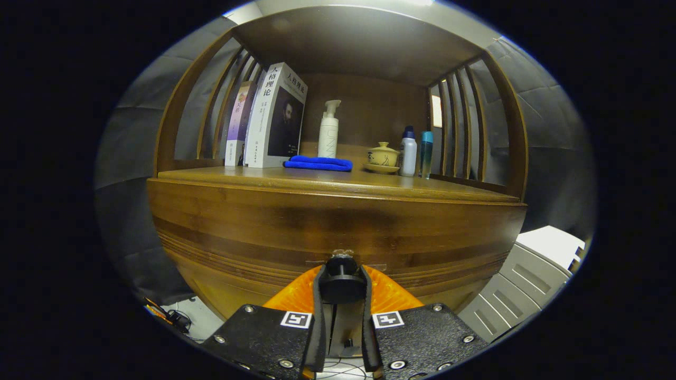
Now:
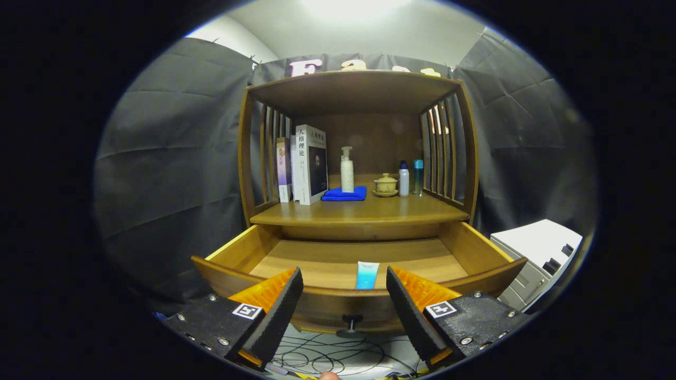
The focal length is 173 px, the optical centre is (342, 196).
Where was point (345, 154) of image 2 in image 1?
[330, 110]
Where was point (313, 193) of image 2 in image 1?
[273, 153]
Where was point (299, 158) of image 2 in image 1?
[262, 99]
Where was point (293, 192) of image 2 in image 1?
[245, 151]
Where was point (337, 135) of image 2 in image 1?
[321, 95]
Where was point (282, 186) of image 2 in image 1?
[231, 141]
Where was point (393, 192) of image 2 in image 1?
[392, 167]
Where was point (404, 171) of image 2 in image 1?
[410, 140]
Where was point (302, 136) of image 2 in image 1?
[274, 73]
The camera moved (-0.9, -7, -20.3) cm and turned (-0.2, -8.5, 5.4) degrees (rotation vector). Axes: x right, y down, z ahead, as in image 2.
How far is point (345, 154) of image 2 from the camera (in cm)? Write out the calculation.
Same point in image 1: (330, 110)
Lens distortion: too large to triangulate
Depth by eye: about 57.9 cm
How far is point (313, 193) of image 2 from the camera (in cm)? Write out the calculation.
Same point in image 1: (273, 153)
Lens distortion: too large to triangulate
Depth by eye: about 52.5 cm
